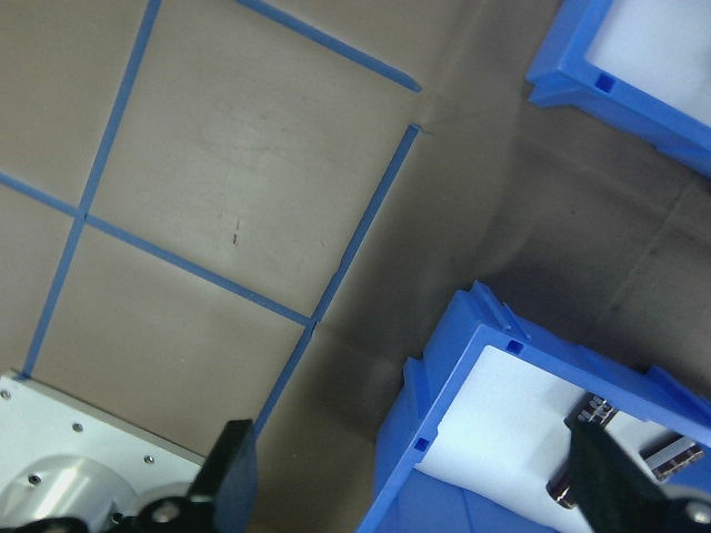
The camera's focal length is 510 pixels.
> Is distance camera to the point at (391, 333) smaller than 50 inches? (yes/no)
yes
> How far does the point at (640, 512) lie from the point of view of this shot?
4.1 inches
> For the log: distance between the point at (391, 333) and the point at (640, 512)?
15.7 inches
